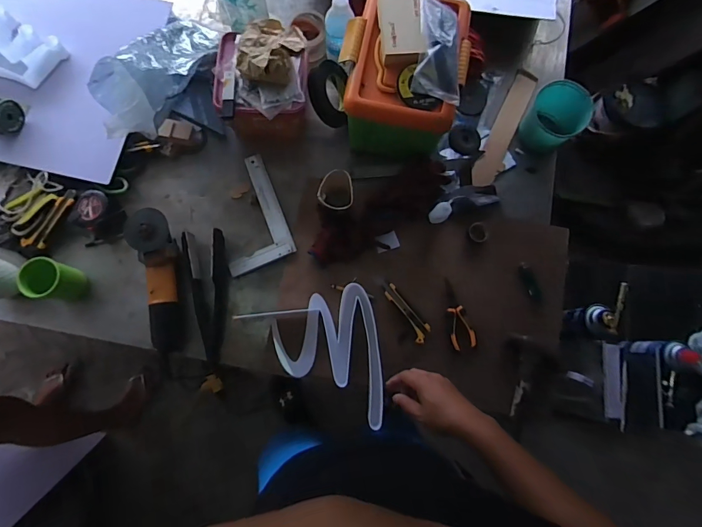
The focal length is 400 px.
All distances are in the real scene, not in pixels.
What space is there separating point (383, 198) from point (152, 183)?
0.515 meters

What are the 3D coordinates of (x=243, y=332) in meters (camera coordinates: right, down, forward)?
(-0.227, 0.144, 0.838)

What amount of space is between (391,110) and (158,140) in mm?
520

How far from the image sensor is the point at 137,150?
0.876 meters

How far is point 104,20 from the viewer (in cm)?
90.7

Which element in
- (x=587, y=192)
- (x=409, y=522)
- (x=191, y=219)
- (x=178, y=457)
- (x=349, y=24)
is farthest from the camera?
(x=587, y=192)

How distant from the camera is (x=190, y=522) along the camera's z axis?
1297 mm

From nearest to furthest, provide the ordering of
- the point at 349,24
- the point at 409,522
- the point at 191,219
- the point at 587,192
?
the point at 409,522
the point at 349,24
the point at 191,219
the point at 587,192

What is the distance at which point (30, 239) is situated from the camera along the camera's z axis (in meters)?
0.821

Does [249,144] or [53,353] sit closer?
[249,144]

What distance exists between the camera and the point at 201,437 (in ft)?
4.592

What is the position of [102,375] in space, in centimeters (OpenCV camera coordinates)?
(-90.4, 40.8, 145.0)

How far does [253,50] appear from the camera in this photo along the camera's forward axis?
2.541ft

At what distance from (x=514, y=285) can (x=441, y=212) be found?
219 millimetres

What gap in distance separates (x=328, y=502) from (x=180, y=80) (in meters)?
0.804

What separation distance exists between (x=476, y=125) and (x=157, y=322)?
83.0cm

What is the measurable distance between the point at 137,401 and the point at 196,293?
2.790 ft

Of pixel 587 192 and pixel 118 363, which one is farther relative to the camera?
pixel 587 192

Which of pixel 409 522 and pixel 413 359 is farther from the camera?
pixel 413 359

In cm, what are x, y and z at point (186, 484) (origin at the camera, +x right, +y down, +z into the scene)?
(-55.7, 74.8, 135.0)

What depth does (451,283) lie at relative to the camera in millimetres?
843

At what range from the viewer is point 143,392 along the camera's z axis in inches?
56.21

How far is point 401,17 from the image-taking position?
74.4 cm
